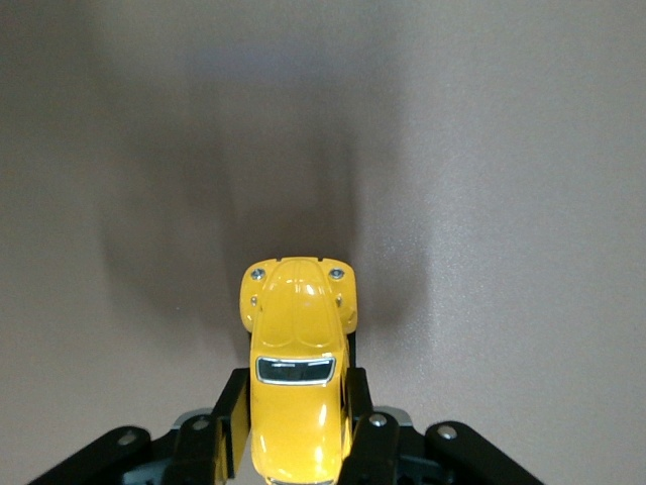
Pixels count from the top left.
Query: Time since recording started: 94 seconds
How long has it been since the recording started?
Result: It has been 94 seconds since the recording started.
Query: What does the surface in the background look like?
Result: It is a plain, smooth greyish surface with soft shadows on it.
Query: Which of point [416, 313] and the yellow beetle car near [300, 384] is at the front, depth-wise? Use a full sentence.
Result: Point [416, 313] and the yellow beetle car near [300, 384] differ in depth, and the closer of them is the yellow beetle car near [300, 384].
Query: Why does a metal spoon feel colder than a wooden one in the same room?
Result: Metal conducts heat away from your hand faster than wood does.
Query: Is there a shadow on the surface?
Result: Yes, a soft dark shadow falls across the surface.
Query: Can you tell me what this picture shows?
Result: A yellow toy car is held between two black gripper fingers above a plain grey surface.
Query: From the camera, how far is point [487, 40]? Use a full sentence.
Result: From where the picture was taken, point [487, 40] is about 6.0 inches away.
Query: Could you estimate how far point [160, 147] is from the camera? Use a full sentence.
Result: The camera is separated from point [160, 147] by 6.5 inches.
